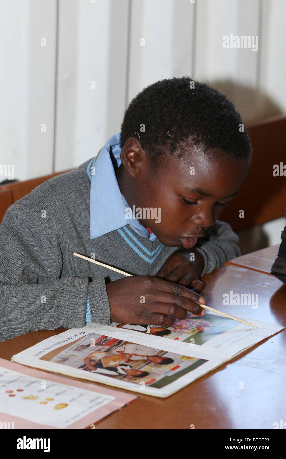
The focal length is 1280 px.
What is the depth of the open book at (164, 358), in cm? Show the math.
Edges: (18, 363), (280, 326)
True size ≈ 31.8 cm
Apparent size = √((280 - 18)² + (363 - 326)²) = 265 px
Depth = focal length × true size / apparent size = 1280 × 31.8 / 265 = 153.6 cm
